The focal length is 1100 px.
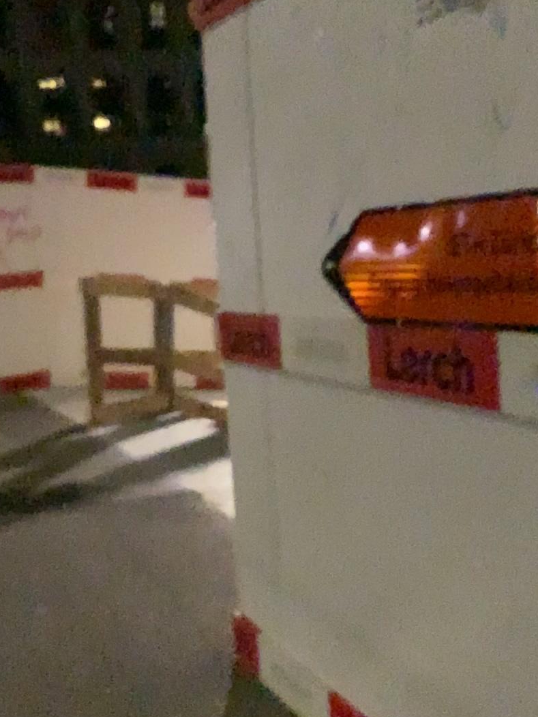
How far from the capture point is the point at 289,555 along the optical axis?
3056 mm

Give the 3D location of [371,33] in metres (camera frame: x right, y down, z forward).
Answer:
(0.22, -0.69, 2.32)

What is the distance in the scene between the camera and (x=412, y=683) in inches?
97.3

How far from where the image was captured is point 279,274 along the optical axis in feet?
9.55

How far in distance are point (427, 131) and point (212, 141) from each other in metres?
1.28

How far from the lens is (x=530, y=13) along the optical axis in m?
1.82

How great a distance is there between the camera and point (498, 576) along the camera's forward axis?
210cm

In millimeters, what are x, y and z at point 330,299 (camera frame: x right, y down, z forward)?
(149, -143, 2674)

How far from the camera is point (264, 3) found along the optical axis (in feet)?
9.32

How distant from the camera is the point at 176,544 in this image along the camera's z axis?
4.74 meters

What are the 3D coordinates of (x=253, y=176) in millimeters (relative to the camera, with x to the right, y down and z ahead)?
(-43, -507, 3071)

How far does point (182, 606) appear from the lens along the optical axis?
4.01m

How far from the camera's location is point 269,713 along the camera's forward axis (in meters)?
3.04

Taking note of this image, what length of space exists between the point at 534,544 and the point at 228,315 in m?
1.57
